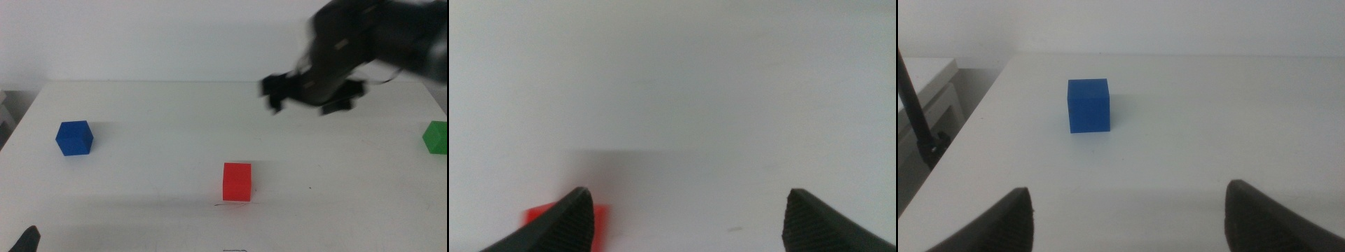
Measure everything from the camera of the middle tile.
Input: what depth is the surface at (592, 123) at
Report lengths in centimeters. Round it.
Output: 30 cm
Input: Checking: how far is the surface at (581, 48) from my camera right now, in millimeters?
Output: 307 mm
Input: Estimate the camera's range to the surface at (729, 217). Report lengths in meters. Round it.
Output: 0.27 m
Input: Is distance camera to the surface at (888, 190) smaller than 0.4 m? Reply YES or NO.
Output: YES
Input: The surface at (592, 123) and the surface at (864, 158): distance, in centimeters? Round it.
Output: 24 cm
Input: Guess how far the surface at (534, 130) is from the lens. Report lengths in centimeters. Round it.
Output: 30 cm
